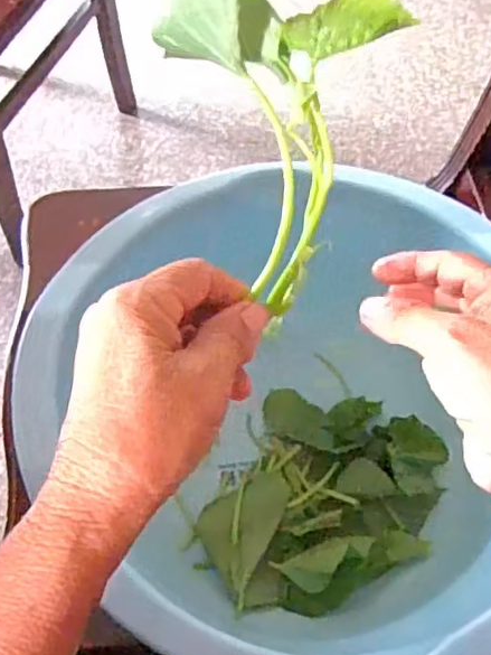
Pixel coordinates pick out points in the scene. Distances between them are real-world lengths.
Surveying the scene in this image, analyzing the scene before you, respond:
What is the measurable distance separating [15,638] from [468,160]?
563 millimetres

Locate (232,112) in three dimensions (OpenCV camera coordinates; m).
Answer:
(-0.027, -0.428, 1.332)

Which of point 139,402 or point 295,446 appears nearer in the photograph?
point 139,402

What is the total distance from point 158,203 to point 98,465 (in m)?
0.28

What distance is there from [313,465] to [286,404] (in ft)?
0.17

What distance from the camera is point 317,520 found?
51.0 centimetres

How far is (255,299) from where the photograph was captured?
0.29 m

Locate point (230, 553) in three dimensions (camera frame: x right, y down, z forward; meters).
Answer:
(-0.011, 0.165, 0.497)

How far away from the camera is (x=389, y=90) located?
1.38 meters

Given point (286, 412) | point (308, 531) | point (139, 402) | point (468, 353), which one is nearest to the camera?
point (139, 402)

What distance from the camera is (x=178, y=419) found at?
9.37 inches

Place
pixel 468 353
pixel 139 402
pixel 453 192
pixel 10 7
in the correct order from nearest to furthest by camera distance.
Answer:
pixel 139 402, pixel 468 353, pixel 453 192, pixel 10 7

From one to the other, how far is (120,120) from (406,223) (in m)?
0.93

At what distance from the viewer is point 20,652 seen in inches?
8.40

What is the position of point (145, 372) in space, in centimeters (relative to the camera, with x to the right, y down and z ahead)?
(-3.5, 1.6, 23.6)

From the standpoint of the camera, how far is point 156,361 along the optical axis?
23.8 cm

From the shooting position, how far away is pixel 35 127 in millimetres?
1304

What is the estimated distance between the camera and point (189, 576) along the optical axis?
50.6 cm

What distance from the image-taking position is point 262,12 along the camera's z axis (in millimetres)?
296

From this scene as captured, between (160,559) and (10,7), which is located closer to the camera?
(160,559)

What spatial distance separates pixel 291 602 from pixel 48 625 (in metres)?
0.30

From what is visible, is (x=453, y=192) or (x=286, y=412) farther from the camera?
(x=453, y=192)

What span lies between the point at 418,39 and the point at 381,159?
361 mm
